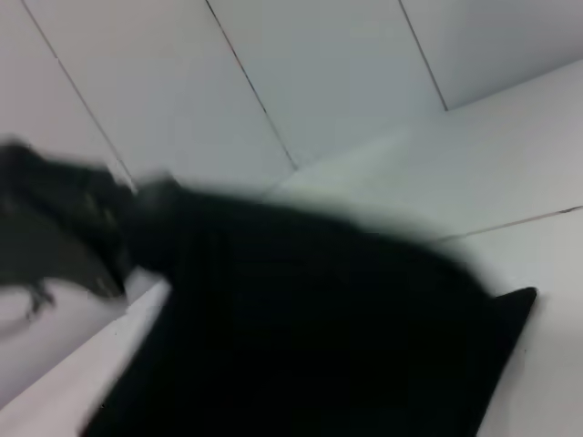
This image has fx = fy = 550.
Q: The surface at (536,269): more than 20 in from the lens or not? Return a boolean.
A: false
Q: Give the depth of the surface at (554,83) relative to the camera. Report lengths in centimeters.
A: 84.9 cm
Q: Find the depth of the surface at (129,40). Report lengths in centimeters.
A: 105.4 cm
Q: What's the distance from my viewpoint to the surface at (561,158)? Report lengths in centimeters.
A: 54.7 cm
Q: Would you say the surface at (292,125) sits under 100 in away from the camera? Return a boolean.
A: true
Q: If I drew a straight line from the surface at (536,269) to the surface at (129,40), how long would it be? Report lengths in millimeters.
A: 908 mm
